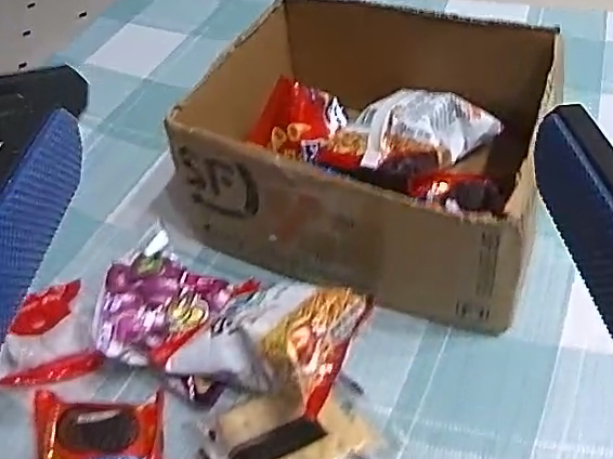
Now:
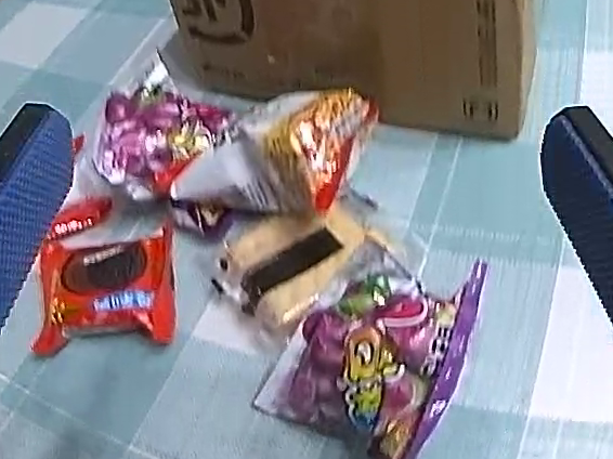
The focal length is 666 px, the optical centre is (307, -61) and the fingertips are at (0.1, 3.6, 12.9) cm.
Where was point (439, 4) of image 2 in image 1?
[443, 228]
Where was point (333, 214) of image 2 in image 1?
[322, 411]
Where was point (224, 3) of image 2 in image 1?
[230, 184]
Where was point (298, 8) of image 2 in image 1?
[303, 206]
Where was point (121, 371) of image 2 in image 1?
out of view
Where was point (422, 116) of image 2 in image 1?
[416, 306]
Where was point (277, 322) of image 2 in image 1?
out of view
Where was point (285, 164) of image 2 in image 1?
[280, 366]
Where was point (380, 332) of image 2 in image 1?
out of view
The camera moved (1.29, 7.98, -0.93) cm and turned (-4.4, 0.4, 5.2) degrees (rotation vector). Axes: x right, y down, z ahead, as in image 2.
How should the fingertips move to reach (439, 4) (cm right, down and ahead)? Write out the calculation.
Match in image 1: (443, 228)
Lens distortion: too large to triangulate
Depth ≈ 31.6 cm
Right of the camera = (x − centre x) × depth / focal length = (439 − 307) × 31.6 / 666 = 6.3 cm
Down from the camera = (y − centre y) × depth / focal length = (4 − (-61)) × 31.6 / 666 = 3.1 cm
From the fingertips = (right, down, depth) − fingertips = (6.3, 3.1, 31.6) − (0.1, 3.6, 12.9) = (6.2, -0.5, 18.7) cm
If I closed now, would that point be between the fingertips? no
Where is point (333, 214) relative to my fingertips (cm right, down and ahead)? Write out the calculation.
Match in image 1: (322, 411)
Lens distortion: too large to triangulate
Depth ≈ 31.9 cm
Right of the camera ≈ 1.3 cm
Down from the camera ≈ 14.1 cm
From the fingertips = (right, down, depth) − fingertips = (1.3, 14.1, 31.9) − (0.1, 3.6, 12.9) = (1.2, 10.5, 19.0) cm
If I closed now, would that point be between the fingertips? no
